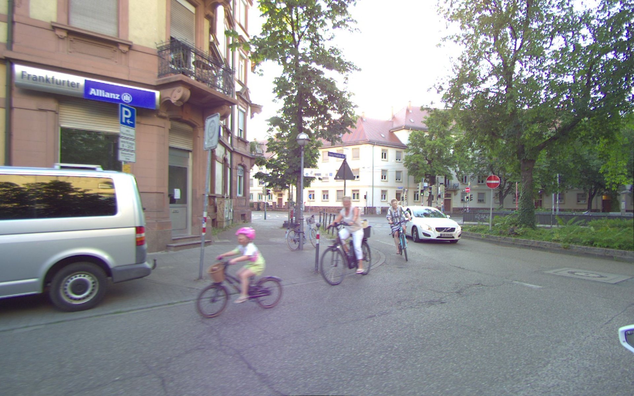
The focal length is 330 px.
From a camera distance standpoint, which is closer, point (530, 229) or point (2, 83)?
point (2, 83)

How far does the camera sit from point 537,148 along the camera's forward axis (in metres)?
17.0

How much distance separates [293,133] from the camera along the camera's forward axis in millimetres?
11833

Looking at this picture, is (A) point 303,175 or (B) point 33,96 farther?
(A) point 303,175

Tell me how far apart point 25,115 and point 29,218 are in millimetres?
5019

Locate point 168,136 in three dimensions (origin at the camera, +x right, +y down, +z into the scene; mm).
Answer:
(-4597, -1862, 9901)

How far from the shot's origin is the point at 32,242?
426cm

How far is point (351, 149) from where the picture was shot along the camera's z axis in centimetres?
4904

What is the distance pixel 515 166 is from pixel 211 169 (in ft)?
48.4

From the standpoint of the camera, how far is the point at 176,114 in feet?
32.6

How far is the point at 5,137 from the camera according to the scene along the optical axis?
7.48 meters

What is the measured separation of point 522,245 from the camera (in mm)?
12267

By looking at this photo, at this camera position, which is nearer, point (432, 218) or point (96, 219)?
point (96, 219)

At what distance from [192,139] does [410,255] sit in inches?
302

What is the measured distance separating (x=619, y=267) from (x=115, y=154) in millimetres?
11894

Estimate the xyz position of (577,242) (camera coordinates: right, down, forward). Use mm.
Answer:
(8555, 1333, 10804)

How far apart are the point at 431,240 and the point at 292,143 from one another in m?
6.70

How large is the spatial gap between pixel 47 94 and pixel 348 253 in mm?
8042

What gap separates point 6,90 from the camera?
743 cm

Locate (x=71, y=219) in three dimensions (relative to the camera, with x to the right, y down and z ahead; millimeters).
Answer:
(-3434, 254, 4506)

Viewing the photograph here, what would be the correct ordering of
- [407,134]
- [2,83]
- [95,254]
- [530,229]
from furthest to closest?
[407,134], [530,229], [2,83], [95,254]

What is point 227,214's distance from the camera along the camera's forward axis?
1767 cm

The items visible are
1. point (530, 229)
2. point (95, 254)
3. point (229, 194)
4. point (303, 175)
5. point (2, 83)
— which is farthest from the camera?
point (229, 194)
